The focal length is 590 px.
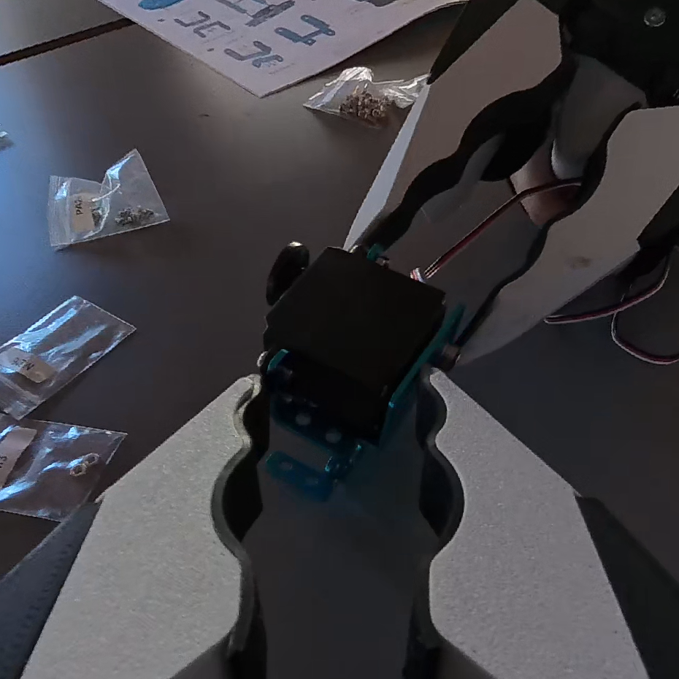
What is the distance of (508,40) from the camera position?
195mm

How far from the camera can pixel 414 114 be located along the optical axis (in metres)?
0.195

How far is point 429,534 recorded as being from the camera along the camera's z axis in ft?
0.583

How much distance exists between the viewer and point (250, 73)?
1.453 ft

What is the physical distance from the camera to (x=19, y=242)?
1.033 feet

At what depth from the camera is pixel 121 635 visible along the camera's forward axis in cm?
6.7
